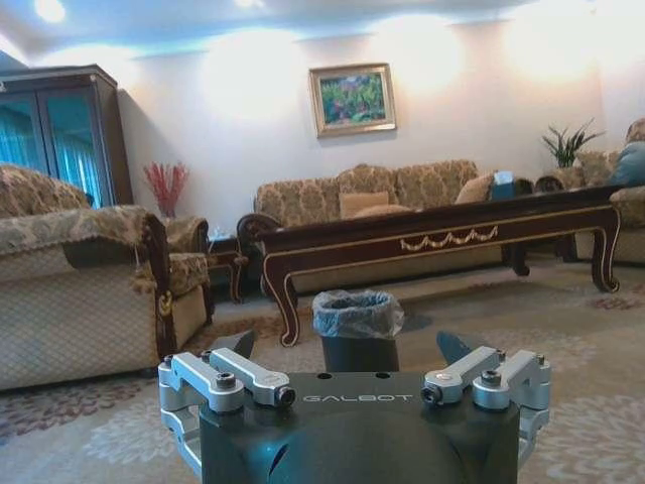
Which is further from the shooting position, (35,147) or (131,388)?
(35,147)

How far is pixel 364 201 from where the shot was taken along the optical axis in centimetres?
349.6

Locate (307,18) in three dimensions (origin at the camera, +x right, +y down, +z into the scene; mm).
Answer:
(-159, -2194, 3779)

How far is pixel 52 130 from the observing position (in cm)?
327.6

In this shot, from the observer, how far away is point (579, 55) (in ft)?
13.298

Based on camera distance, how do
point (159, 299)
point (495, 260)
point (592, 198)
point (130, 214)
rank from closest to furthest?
1. point (130, 214)
2. point (159, 299)
3. point (592, 198)
4. point (495, 260)

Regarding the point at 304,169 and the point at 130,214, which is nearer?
the point at 130,214

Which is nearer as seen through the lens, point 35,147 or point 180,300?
point 180,300

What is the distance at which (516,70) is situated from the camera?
157.31 inches

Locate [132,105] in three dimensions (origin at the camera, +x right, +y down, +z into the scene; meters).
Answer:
(-1.795, -1.330, 3.686)

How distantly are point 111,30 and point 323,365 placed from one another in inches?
147.89

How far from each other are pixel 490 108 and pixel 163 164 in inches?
128.09

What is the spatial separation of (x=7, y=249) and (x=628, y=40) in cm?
501.1

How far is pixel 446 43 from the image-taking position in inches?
154.72

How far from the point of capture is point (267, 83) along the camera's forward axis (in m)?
3.791

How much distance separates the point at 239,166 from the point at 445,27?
2.476 metres

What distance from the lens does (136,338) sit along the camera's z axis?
1497 mm

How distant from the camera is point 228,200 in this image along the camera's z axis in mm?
3773

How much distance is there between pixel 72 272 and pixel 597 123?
15.707 ft

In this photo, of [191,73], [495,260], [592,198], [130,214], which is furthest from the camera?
[191,73]

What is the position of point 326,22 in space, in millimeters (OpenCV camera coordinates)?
(15, -2173, 3811)

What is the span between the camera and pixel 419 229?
5.771 feet

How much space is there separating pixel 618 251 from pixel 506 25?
2790 mm
